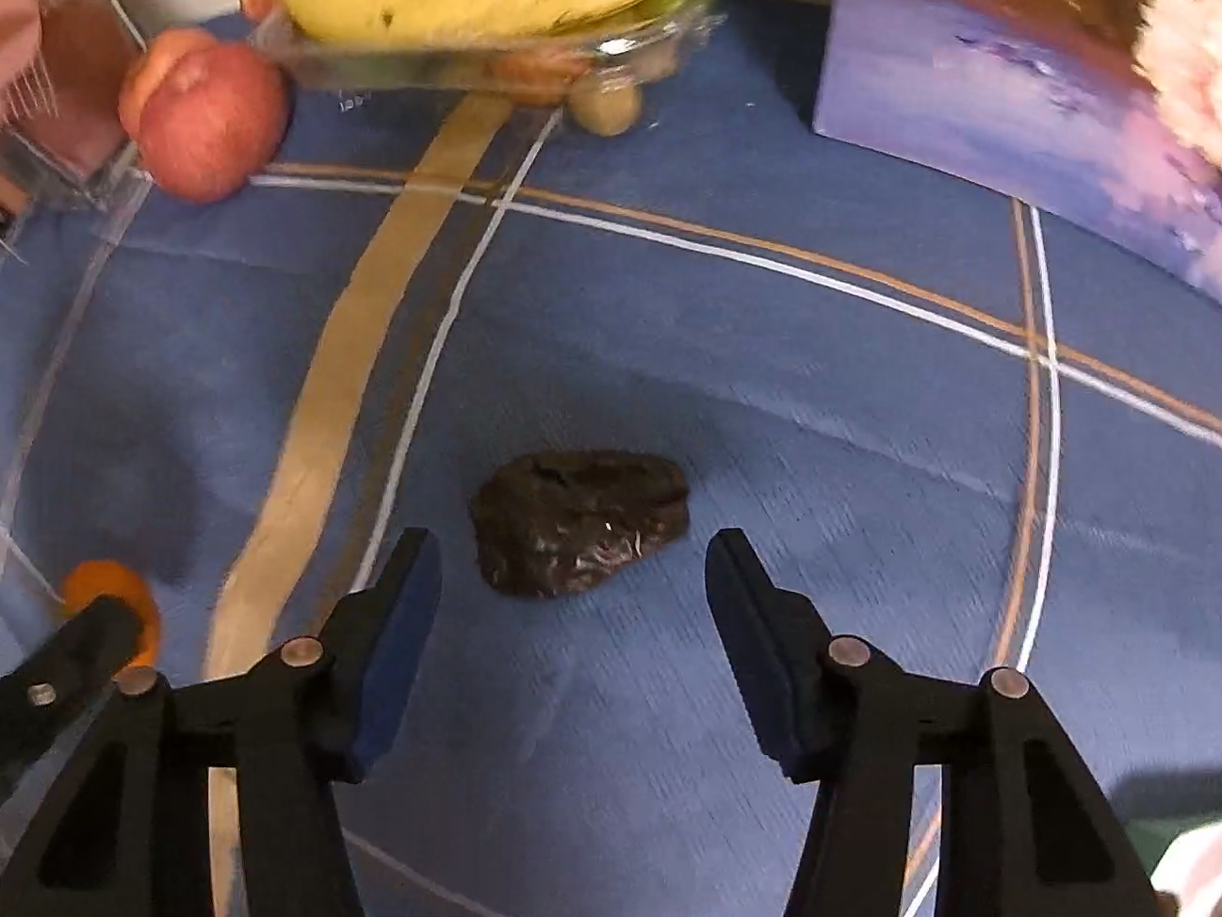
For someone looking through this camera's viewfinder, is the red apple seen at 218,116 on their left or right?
left
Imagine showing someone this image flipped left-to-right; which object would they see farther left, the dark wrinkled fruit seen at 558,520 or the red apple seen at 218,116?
the dark wrinkled fruit
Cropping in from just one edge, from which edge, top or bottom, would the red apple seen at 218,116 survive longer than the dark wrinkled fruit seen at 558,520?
bottom
